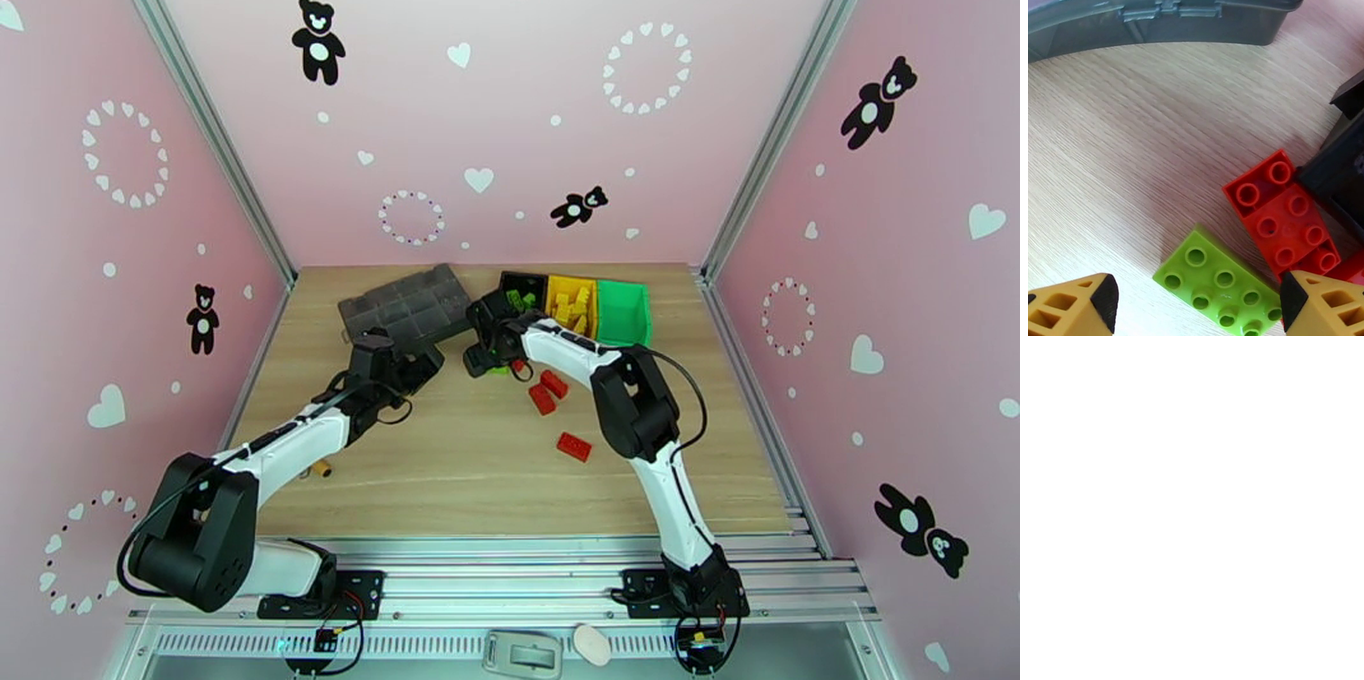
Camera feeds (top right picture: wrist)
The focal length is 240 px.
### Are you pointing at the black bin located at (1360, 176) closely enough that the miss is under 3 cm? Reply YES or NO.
NO

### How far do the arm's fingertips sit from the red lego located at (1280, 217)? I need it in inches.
2 in

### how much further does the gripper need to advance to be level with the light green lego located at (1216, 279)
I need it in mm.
6 mm

